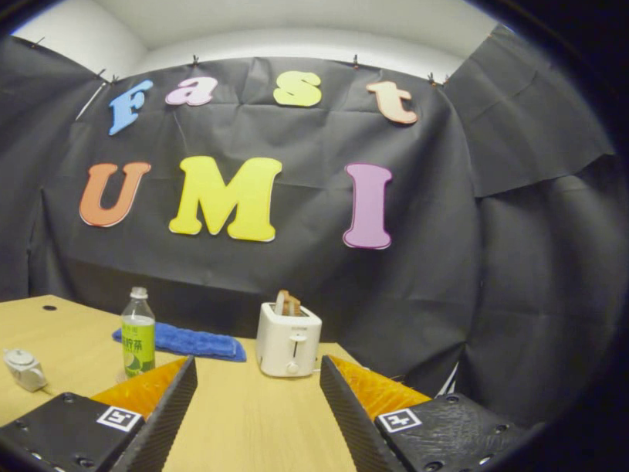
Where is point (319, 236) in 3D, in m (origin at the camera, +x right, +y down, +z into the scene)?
(0.016, 0.000, 0.717)

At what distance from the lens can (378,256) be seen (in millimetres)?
725

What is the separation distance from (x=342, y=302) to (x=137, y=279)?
2.185 ft

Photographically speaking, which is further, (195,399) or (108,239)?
(108,239)

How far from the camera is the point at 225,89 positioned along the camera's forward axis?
0.85 metres

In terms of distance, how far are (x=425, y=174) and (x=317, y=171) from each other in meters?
0.38

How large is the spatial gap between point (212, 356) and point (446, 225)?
81.7cm

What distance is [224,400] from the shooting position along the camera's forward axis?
0.33 metres

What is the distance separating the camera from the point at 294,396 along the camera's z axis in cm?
38.3

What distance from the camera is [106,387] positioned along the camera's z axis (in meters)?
0.23

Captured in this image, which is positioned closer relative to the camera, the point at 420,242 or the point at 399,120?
the point at 420,242

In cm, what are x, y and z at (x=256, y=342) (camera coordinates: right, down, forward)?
(-14.8, 33.3, 60.9)

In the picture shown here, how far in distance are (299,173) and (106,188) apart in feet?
2.48

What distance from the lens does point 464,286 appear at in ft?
2.35

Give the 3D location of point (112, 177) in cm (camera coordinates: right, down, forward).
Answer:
(-78.1, -28.9, 71.6)

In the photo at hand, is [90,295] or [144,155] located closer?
[90,295]

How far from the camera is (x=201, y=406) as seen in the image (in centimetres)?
28.7

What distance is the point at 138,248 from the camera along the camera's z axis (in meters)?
0.67

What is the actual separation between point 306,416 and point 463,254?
2.350ft

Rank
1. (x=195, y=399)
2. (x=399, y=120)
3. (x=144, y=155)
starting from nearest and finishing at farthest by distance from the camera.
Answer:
(x=195, y=399), (x=144, y=155), (x=399, y=120)

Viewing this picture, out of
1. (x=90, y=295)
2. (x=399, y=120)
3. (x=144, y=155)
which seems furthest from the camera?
(x=399, y=120)

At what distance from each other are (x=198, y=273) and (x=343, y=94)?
0.98 m

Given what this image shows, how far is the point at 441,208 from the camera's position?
75.8 centimetres
